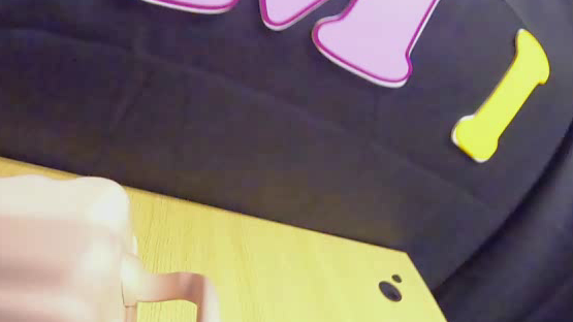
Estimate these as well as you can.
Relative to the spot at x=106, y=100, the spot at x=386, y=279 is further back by 0.244 m.
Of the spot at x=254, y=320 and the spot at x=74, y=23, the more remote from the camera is the spot at x=254, y=320.
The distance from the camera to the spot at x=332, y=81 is 0.407 m.
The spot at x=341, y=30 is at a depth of 0.363 m.
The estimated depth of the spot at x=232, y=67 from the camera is 0.364 m.
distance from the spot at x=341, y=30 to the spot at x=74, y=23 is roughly 0.290 m
